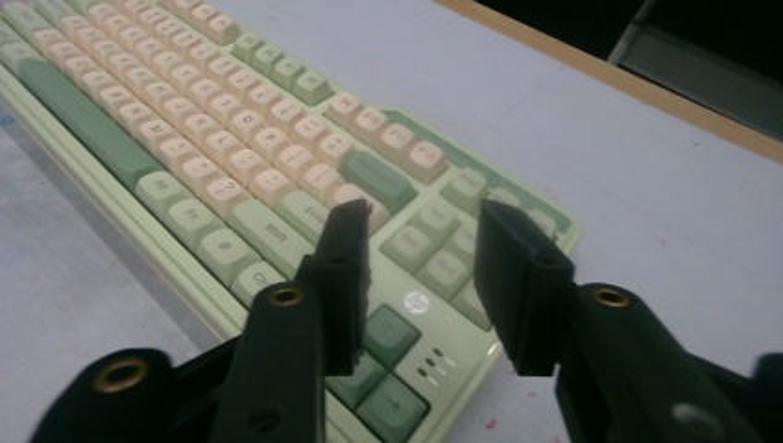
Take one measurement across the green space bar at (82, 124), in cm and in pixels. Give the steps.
Actual size ≈ 1.7 cm
Opposite edges: (73, 134), (98, 109)
Apparent size = √((98 − 73)² + (134 − 109)²) = 35 px
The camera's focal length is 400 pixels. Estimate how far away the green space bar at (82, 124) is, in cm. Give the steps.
Distance from the camera = focal length × actual size / apparent size = 400 × 1.7 / 35 = 19.4 cm
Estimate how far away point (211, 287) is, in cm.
15.9
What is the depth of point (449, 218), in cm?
18.2
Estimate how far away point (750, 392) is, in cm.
6.0
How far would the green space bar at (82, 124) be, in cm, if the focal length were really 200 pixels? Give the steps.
Distance from the camera = focal length × actual size / apparent size = 200 × 1.7 / 35 = 9.7 cm
